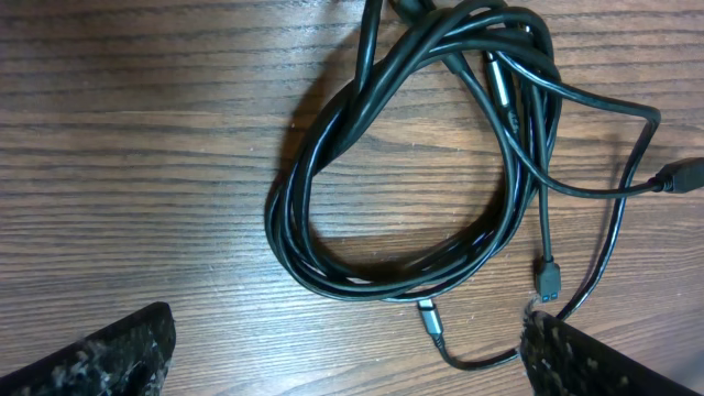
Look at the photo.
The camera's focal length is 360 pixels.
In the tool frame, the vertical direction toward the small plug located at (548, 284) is down.
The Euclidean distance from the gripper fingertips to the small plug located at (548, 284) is 18.1 cm.
